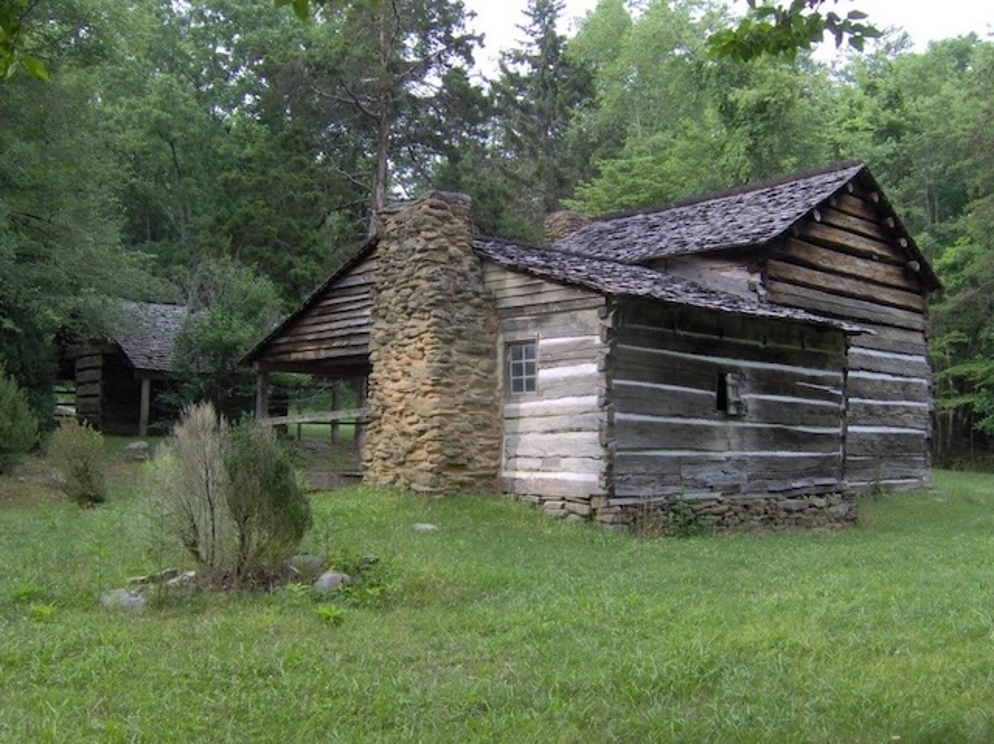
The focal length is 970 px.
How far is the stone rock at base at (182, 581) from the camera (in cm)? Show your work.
Edge pixels: (168, 588), (196, 573)
Real size ≈ 27.4 cm
Size in the image = √((196 − 168)² + (588 − 573)²) = 32 px
Depth = focal length × real size ÷ size in the image = 970 × 27.4 ÷ 32 = 830.6 cm
